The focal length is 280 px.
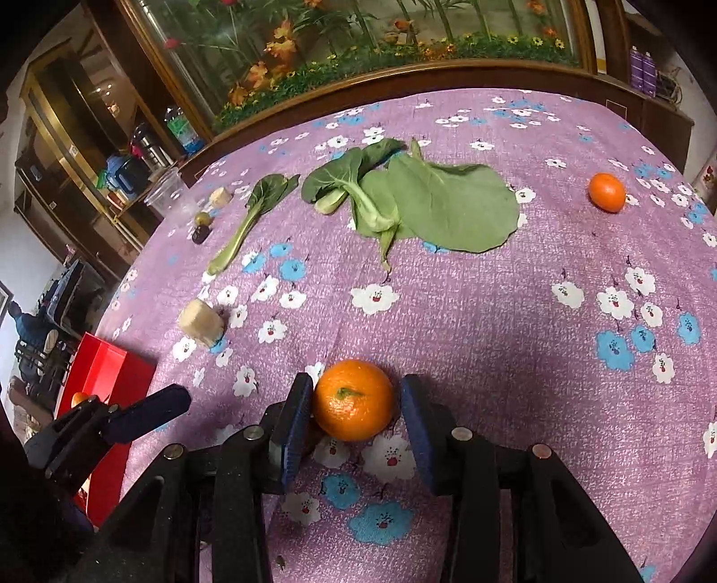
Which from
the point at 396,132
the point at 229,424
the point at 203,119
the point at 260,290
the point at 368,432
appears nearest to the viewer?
the point at 368,432

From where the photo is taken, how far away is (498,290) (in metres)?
0.14

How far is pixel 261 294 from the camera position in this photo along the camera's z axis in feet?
0.65

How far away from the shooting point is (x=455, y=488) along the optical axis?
0.204ft

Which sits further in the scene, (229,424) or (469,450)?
(229,424)

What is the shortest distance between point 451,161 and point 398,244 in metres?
0.12

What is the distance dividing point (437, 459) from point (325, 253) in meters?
0.16

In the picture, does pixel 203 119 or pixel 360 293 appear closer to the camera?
pixel 360 293

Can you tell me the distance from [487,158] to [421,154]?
6.8cm

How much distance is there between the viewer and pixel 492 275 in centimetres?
14.6

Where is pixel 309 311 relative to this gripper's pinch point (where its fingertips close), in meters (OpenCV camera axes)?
(-0.030, -0.035, 0.045)

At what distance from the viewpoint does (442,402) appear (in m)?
0.12

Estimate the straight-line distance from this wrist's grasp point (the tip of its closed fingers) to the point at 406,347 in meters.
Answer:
0.03

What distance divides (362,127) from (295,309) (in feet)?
1.01

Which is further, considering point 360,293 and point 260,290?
point 260,290

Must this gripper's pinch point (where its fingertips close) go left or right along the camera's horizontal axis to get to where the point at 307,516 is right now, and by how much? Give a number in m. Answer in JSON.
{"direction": "left", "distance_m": 0.024}

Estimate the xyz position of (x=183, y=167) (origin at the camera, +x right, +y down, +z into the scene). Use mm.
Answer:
(-880, -733, 1072)

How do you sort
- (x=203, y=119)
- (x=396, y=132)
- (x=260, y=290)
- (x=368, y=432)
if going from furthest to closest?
1. (x=203, y=119)
2. (x=396, y=132)
3. (x=260, y=290)
4. (x=368, y=432)

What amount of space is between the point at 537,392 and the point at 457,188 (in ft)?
0.53

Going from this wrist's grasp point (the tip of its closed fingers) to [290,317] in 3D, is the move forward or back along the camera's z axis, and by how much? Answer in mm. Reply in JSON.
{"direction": "forward", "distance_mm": 47}

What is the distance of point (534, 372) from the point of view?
109 mm

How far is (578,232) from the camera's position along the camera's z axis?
13.8cm

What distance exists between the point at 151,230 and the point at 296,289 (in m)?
2.20

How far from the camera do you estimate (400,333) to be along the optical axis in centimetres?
14.5

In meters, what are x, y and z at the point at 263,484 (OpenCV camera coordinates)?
(-0.026, 0.049, 0.063)

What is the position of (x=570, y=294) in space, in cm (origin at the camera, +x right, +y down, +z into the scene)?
(12.3, -0.8, 12.0)

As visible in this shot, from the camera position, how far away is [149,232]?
163.9 centimetres
